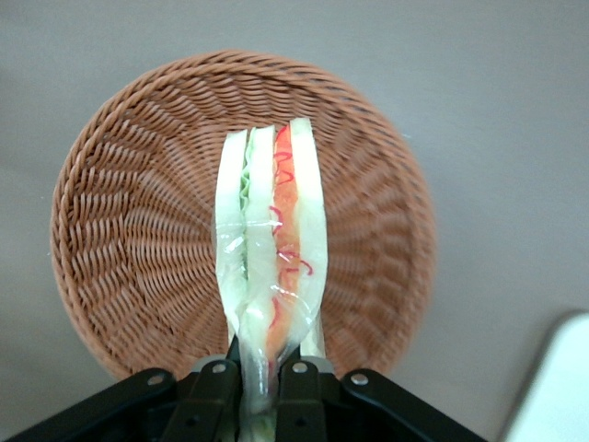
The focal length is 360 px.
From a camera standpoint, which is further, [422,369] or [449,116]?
[422,369]

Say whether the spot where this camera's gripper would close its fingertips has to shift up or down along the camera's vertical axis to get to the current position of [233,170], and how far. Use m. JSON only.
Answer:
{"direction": "up", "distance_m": 0.078}

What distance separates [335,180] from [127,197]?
0.179 metres

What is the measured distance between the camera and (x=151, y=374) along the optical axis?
11.0 centimetres

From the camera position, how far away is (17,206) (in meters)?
0.329

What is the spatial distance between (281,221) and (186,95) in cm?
16.8

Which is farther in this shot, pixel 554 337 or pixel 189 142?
pixel 554 337

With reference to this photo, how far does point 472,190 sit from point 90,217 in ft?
1.055

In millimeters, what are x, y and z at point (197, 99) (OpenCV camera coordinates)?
(-76, -96, 272)

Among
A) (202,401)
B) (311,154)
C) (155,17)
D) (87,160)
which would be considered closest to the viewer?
(202,401)

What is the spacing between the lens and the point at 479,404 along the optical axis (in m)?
0.340

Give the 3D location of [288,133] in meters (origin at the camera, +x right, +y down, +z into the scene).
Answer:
(-0.004, -0.045, 0.174)

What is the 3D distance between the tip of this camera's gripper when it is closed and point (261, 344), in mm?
32

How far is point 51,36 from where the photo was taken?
0.995 ft

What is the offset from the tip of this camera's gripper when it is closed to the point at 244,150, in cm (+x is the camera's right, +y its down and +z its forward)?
(-1.3, -8.9, 1.0)

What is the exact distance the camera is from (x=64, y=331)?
348mm

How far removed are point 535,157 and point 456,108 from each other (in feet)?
0.261

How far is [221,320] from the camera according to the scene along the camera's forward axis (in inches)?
12.64

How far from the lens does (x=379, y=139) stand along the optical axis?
0.809ft

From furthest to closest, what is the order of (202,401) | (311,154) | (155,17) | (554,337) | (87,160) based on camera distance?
(554,337) → (155,17) → (87,160) → (311,154) → (202,401)

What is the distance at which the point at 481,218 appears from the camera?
31.2 centimetres

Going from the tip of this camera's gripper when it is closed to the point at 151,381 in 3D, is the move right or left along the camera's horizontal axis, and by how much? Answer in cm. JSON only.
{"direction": "left", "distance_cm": 3.2}

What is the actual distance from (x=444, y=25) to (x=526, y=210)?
0.172 meters

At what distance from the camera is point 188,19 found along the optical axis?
29.7cm

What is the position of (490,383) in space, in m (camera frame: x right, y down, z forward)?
(0.184, 0.150, 0.337)

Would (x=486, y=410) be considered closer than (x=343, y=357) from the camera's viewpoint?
No

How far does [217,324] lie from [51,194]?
0.194 meters
